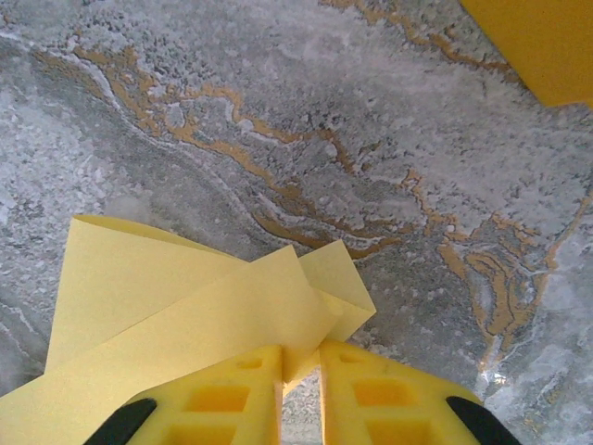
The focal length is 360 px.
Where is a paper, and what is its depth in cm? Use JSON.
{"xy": [155, 306], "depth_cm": 9.0}
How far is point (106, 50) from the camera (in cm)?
8.3
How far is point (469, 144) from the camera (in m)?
0.08
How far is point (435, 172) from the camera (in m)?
0.08
